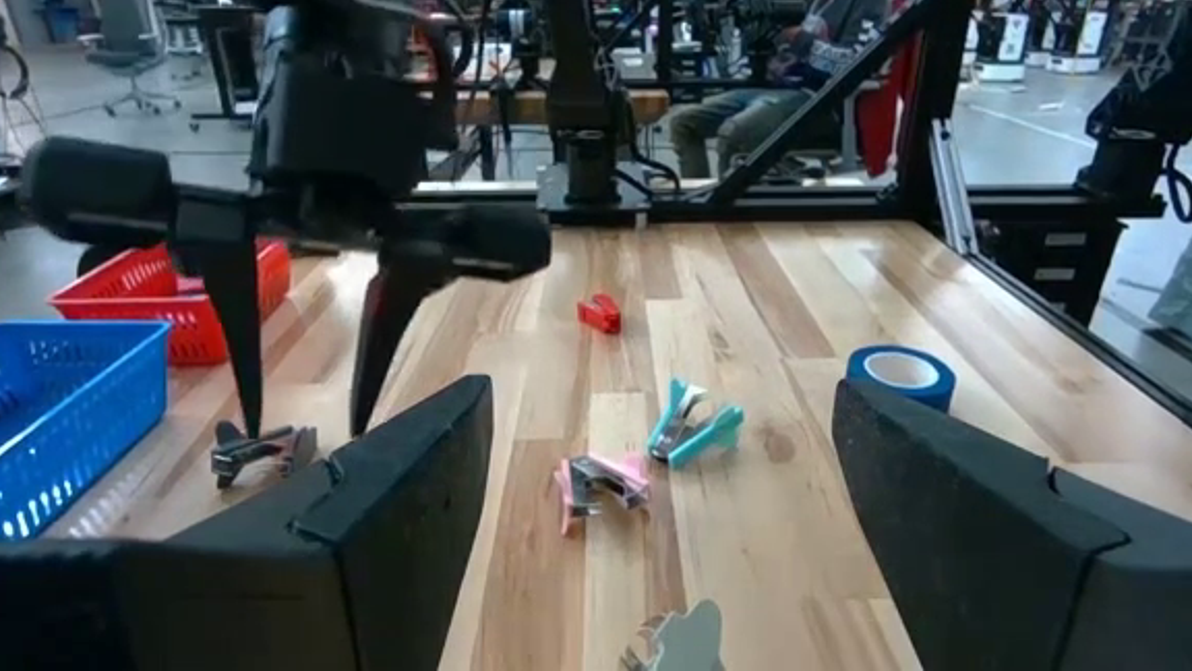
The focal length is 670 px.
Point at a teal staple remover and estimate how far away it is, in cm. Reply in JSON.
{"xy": [688, 433], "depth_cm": 39.0}
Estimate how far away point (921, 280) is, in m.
0.599
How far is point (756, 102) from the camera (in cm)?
183.0
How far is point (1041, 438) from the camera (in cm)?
39.1
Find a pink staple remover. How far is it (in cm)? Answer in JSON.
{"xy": [590, 473], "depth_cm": 34.7}
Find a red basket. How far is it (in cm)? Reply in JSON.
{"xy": [98, 299], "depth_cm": 44.4}
